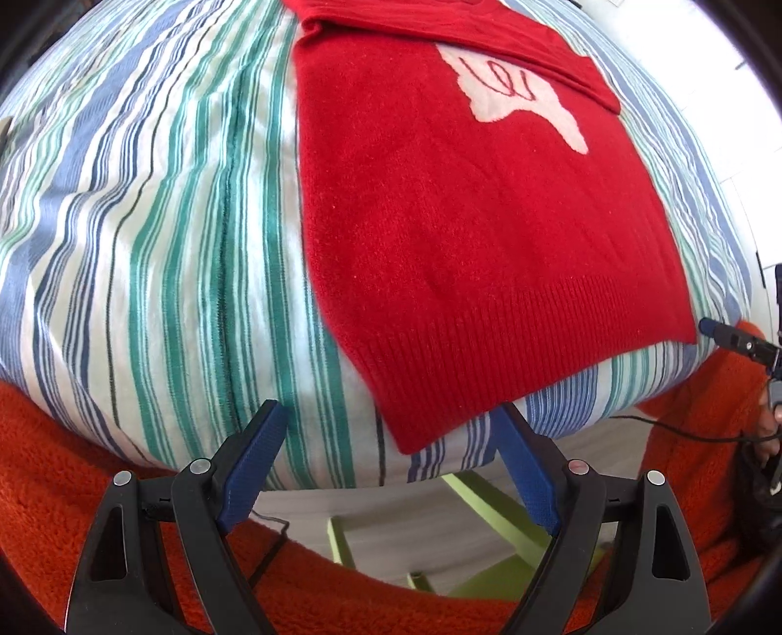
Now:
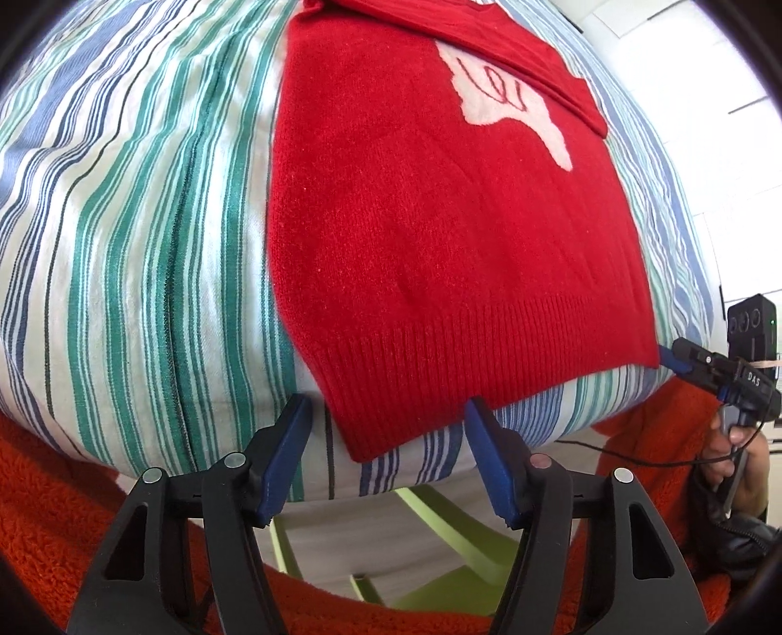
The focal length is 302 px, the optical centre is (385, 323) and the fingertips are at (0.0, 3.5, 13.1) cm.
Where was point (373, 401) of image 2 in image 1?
[415, 392]
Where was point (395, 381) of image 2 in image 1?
[434, 372]
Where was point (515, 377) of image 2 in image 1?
[547, 361]
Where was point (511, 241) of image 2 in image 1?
[532, 230]
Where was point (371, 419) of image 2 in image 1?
[415, 410]
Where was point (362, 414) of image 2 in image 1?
[407, 405]
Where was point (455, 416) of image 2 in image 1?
[493, 402]
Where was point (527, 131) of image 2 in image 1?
[538, 120]
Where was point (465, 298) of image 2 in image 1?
[491, 289]
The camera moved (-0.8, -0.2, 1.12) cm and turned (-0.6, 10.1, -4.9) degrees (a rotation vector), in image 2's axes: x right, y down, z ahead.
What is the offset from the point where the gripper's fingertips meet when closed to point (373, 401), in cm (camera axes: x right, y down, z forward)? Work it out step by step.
Same point in image 1: (415, 392)
Lens distortion: small
Without the rotation = (415, 392) rotated by (0.6, -10.1, 4.9) degrees = (356, 389)
Parallax in x = 356 − 373 = -17 px
Pixels from centre = 356 − 385 = -29 px
Depth = (focal length × move right − pixels from centre × move ahead) / parallax = (302 × (-0.8) − (-29) × 1.12) / (-17) = (-241.6 − (-32.48)) / (-17) = -209.12 / (-17) = 12.3 cm
Right of the camera = (x − centre x) × depth / focal length = (373 − 385) × 12.3 / 302 = -0.5 cm
Down from the camera = (y − centre y) × depth / focal length = (401 − 323) × 12.3 / 302 = 3.2 cm
From the fingertips = (right, down, depth) − fingertips = (-0.5, 3.2, 12.3) − (0.0, 3.5, 13.1) = (-0.5, -0.3, -0.8) cm
Between the fingers? yes
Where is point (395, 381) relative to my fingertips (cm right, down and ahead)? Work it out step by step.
Same point in image 1: (434, 372)
Lens distortion: small
Without the rotation = (434, 372) rotated by (0.6, -10.1, 4.9) degrees = (376, 370)
Parallax in x = 376 − 395 = -19 px
Pixels from centre = 376 − 385 = -9 px
Depth = (focal length × move right − pixels from centre × move ahead) / parallax = (302 × (-0.8) − (-9) × 1.12) / (-19) = (-241.6 − (-10.08)) / (-19) = -231.52 / (-19) = 12.2 cm
Right of the camera = (x − centre x) × depth / focal length = (395 − 385) × 12.2 / 302 = 0.4 cm
Down from the camera = (y − centre y) × depth / focal length = (381 − 323) × 12.2 / 302 = 2.3 cm
From the fingertips = (right, down, depth) − fingertips = (0.4, 2.3, 12.2) − (0.0, 3.5, 13.1) = (0.4, -1.2, -0.9) cm
Between the fingers? maybe
